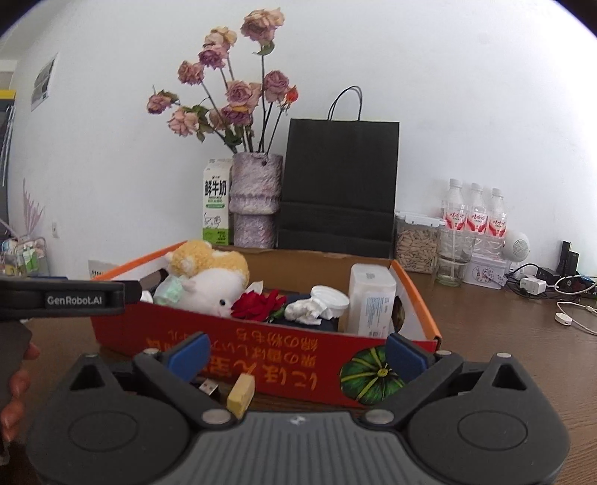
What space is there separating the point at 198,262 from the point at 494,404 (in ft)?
1.042

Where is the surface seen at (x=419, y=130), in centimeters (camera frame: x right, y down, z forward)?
(30.0, -34.6, 58.0)

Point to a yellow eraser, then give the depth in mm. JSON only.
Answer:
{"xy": [241, 392], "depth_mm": 183}

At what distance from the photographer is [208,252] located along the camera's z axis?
327mm

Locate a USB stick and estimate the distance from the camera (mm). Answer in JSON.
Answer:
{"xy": [208, 386], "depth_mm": 186}

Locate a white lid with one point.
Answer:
(330, 297)

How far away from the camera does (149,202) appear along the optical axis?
0.842 meters

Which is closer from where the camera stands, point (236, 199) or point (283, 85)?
point (283, 85)

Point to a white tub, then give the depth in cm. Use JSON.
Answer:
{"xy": [371, 302], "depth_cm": 24.6}

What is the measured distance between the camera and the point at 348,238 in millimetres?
591

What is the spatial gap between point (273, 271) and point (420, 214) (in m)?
0.426

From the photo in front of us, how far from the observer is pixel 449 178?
1.942 ft

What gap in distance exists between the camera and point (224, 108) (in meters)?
0.490

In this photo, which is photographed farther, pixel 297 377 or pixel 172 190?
pixel 172 190

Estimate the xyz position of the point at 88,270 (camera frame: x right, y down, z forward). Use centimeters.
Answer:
(-100.3, 0.5, 104.6)

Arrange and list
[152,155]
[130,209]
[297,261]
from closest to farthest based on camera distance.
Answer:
[297,261]
[152,155]
[130,209]

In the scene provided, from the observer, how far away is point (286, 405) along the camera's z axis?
0.652ft

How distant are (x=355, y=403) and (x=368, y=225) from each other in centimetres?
43.8

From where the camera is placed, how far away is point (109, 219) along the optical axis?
0.920m

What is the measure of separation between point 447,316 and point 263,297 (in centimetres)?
28.2

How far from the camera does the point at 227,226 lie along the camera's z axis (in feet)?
2.261
